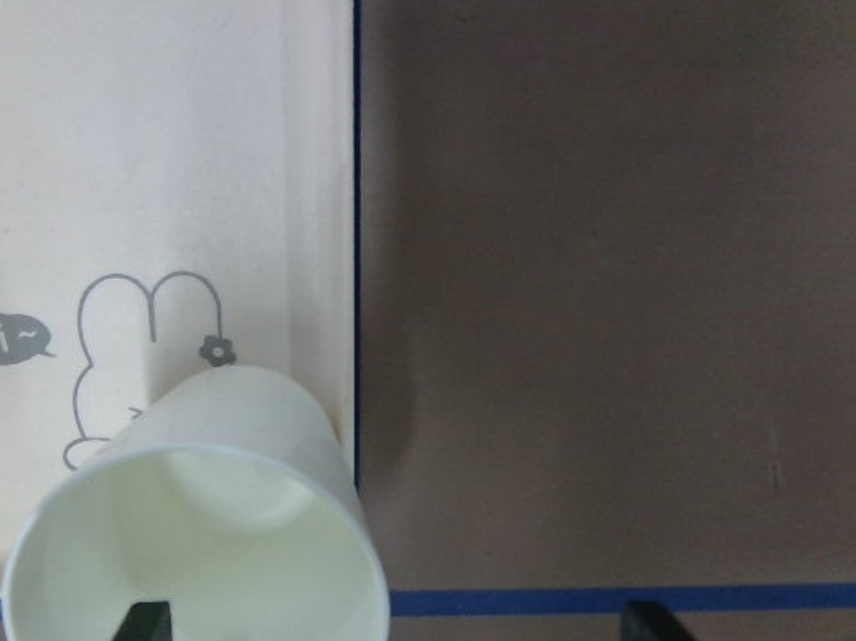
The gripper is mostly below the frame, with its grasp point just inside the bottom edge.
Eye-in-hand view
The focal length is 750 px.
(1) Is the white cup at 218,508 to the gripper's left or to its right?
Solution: Left.
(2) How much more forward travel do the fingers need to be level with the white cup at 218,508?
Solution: Around 7.7 centimeters.
